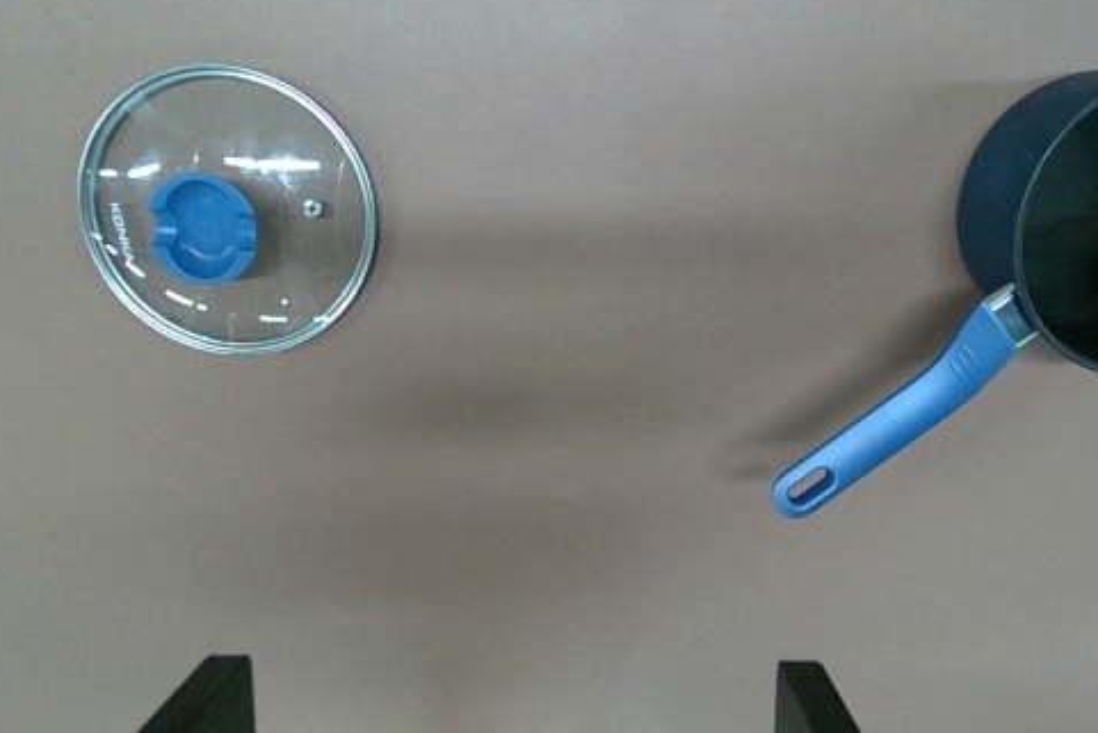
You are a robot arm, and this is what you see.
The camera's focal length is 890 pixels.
Input: In a 1x2 grid whose cells are indexed by increasing x, which cell contains the lid near (227, 192), column 1 or column 0?
A. column 1
B. column 0
Output: B
Input: If you were moving the lid near (227, 192) instead, would you move it left or right, as the camera sees it, to put it dead centre?
A. left
B. right
Output: B
